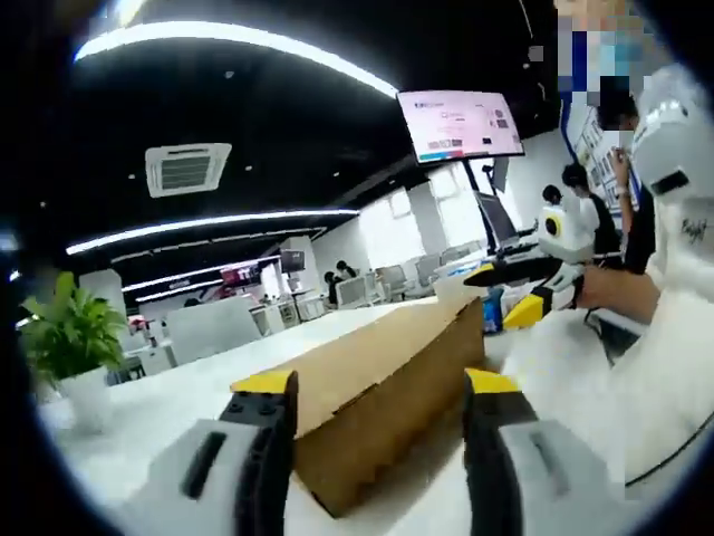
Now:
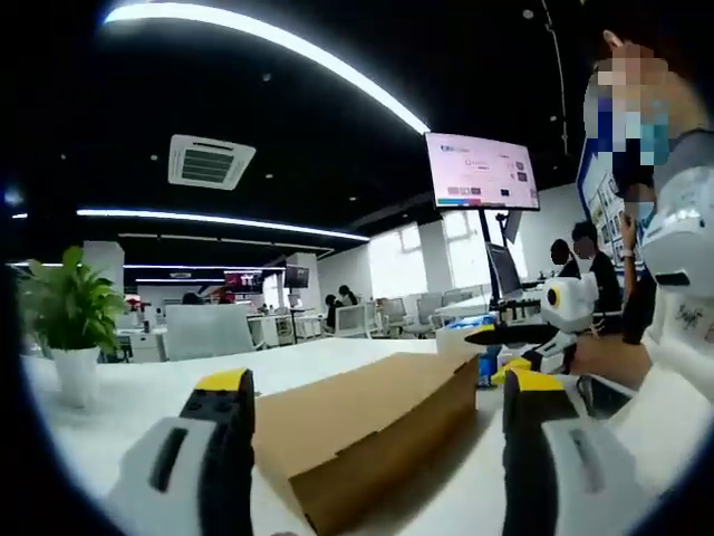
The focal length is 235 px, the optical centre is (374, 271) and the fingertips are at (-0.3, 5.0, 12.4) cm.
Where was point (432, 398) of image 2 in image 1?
[434, 345]
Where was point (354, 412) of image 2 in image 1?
[353, 368]
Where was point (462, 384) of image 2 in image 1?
[466, 329]
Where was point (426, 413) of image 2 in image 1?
[431, 361]
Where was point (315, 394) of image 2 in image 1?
[317, 358]
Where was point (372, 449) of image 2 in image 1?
[373, 405]
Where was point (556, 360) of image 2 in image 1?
[566, 294]
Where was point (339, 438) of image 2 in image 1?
[339, 397]
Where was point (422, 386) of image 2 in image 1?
[423, 335]
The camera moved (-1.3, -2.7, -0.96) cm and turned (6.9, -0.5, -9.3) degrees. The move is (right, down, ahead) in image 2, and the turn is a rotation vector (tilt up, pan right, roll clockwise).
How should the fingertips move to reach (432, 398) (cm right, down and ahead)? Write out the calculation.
Same point in image 1: (434, 345)
Lens distortion: too large to triangulate
Depth by eye ≈ 20.8 cm
Right of the camera ≈ 5.9 cm
Down from the camera ≈ 12.8 cm
Offset = (right, down, depth) − fingertips = (5.9, 12.8, 20.8) − (-0.3, 5.0, 12.4) = (6.2, 7.8, 8.4) cm
Between the fingers? no
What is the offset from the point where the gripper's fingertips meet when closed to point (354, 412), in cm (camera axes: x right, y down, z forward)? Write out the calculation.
Same point in image 1: (353, 368)
Lens distortion: large, but it mostly cancels out here
With the camera's turn undone = (353, 368) rotated by (-6.9, 0.5, 9.3) degrees = (335, 398)
Parallax in x = 335 − 354 = -19 px
Pixels from centre = 335 − 374 = -39 px
Depth = (focal length × move right − pixels from centre × move ahead) / parallax = (235 × (-1.3) − (-39) × (-0.96)) / (-19) = (-305.5 − 37.44) / (-19) = -342.94 / (-19) = 18.0 cm
Right of the camera ≈ -1.8 cm
Down from the camera ≈ 12.4 cm
Offset = (right, down, depth) − fingertips = (-1.8, 12.4, 18.0) − (-0.3, 5.0, 12.4) = (-1.5, 7.4, 5.6) cm
Between the fingers? no
